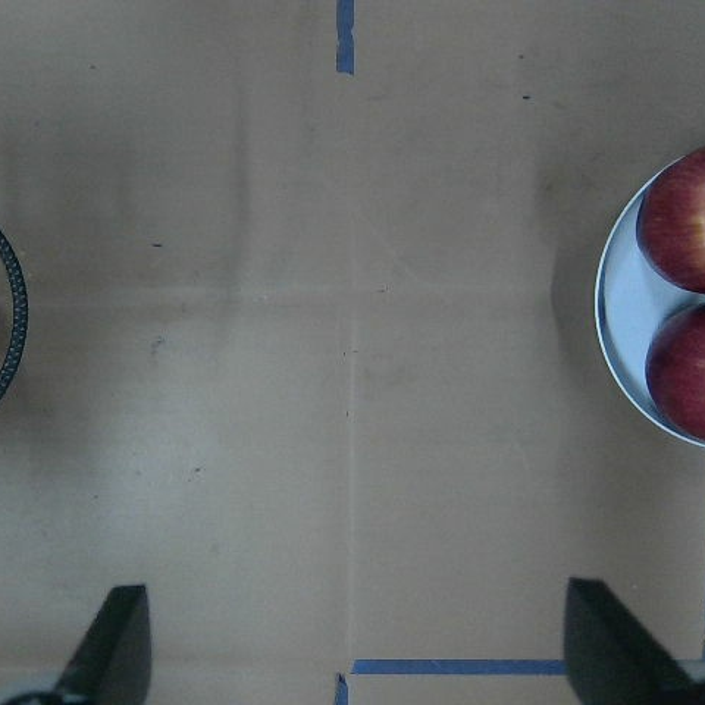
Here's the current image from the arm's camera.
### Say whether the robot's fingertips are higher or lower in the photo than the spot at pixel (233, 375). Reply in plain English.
In the photo, the robot's fingertips appear lower than the spot at pixel (233, 375).

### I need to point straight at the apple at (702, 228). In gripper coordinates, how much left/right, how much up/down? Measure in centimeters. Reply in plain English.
Aligning the claw with the apple at (702, 228) in the end effector's frame takes 18.9 centimeters right and 10.4 centimeters up.

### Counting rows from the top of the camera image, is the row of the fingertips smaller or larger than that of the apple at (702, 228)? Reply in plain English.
The row number is larger for the fingertips.

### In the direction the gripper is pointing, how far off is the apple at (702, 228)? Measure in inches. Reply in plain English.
For the fingertips to be even with the apple at (702, 228), the arm must advance 7.5 inches.

